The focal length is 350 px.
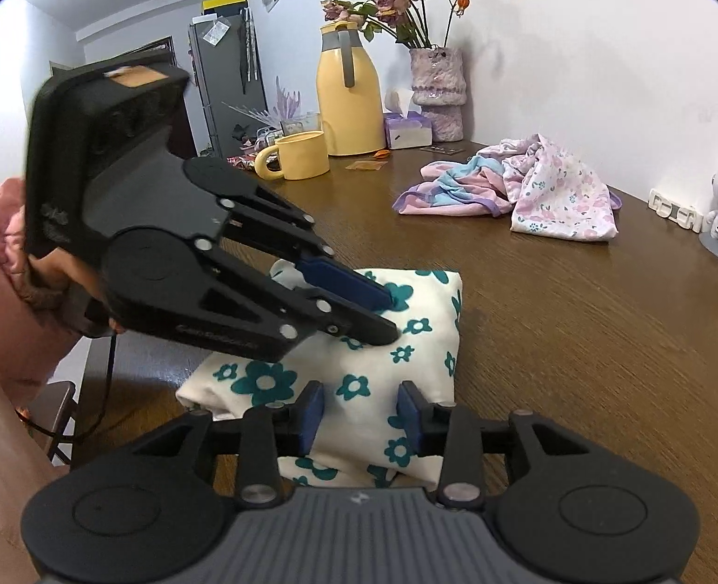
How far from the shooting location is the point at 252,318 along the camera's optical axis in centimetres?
13.5

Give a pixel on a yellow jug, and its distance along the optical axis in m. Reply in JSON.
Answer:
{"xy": [348, 91], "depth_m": 0.649}

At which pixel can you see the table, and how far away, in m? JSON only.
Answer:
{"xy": [571, 328], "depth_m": 0.231}

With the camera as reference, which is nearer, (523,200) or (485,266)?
(485,266)

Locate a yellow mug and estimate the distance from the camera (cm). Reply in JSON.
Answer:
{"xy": [299, 156], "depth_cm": 60.8}

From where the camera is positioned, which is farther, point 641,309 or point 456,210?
point 456,210

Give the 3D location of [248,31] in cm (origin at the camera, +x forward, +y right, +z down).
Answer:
(228.9, -95.2, -226.1)

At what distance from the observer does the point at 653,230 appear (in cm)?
34.7

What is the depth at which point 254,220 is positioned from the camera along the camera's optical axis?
183 mm

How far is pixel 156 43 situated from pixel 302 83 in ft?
10.17

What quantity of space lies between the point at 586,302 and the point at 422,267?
0.512ft

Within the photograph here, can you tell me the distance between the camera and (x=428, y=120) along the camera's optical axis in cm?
71.7

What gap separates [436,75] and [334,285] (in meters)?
0.72

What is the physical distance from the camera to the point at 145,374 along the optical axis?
0.25 m

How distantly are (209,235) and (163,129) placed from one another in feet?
0.22

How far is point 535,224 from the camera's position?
1.145 ft

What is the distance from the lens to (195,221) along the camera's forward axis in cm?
15.2

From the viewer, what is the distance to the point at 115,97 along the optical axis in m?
0.09

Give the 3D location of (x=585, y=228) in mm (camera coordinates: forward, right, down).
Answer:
(330, 254, -75)

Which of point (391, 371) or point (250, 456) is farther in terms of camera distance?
point (391, 371)
